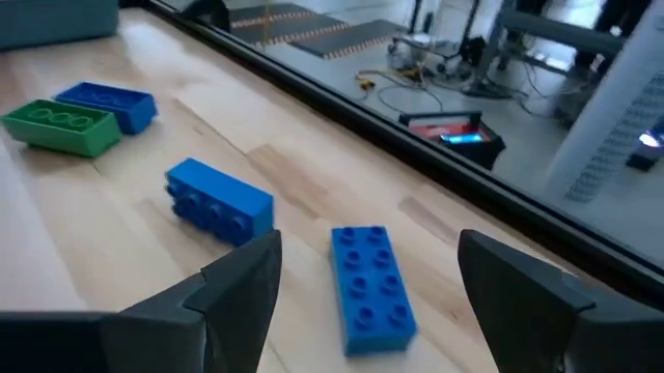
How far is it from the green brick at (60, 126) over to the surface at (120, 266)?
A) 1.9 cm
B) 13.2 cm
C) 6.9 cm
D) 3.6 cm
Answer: B)
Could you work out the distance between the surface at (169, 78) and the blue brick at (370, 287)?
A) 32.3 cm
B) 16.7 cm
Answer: A)
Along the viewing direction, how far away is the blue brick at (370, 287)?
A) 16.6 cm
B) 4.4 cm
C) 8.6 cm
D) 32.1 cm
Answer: A)
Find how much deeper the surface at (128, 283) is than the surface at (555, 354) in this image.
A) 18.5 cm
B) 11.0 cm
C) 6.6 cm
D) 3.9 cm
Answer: B)
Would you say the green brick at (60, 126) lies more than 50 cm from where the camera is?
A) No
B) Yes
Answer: A)
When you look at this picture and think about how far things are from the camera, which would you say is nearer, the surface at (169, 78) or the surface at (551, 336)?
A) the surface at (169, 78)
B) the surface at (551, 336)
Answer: B)
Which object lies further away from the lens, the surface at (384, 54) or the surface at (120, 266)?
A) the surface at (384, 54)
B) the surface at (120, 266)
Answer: A)
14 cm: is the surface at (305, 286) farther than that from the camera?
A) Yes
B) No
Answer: A)
